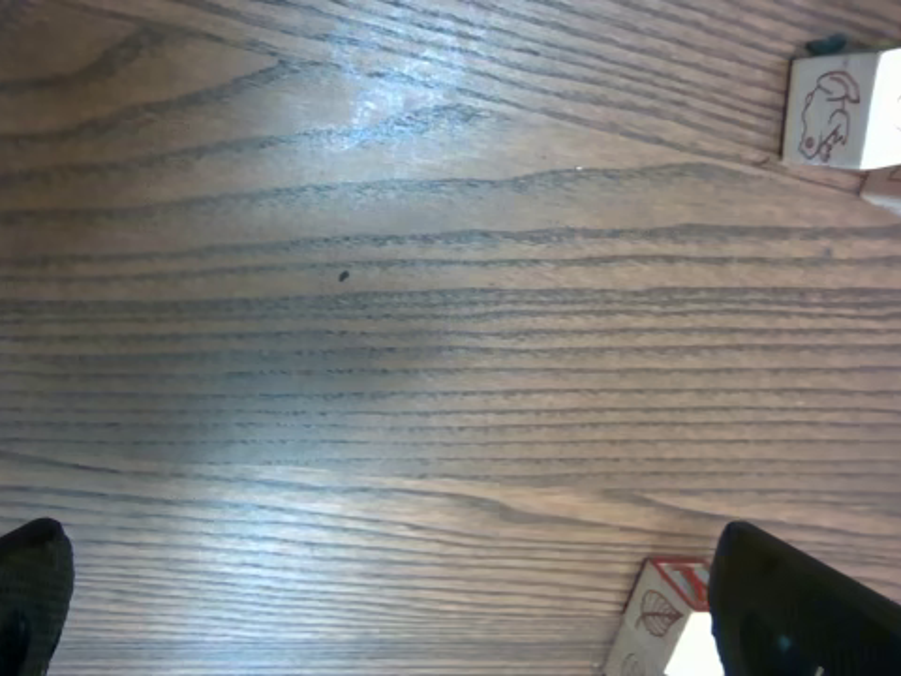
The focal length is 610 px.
### Along the approach vector, what's the offset from the TCP to the cream cube located at <877, 102> (cm)?
About 10 cm

### Sideways adjustment for the cream cube located at <877, 102> (cm)?
Right 13 cm

